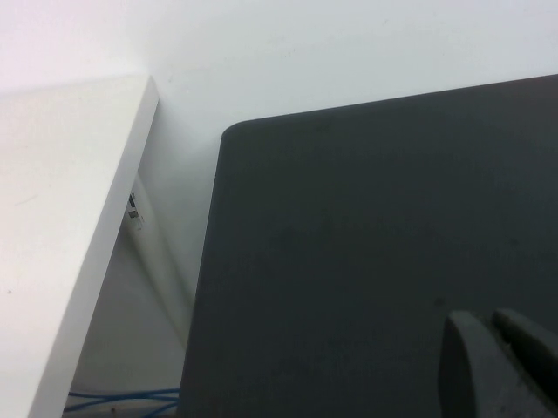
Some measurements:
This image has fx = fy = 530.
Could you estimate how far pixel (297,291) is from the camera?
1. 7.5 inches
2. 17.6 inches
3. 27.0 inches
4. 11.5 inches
2. 17.6 inches
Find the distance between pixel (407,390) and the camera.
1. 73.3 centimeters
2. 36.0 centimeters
2. 36.0 centimeters
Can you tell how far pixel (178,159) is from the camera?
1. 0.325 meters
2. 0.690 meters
2. 0.690 meters
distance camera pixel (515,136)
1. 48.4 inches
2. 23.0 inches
2. 23.0 inches
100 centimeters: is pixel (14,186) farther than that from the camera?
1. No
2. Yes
1. No
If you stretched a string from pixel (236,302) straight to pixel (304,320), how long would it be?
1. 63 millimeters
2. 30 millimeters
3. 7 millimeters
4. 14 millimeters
1. 63 millimeters
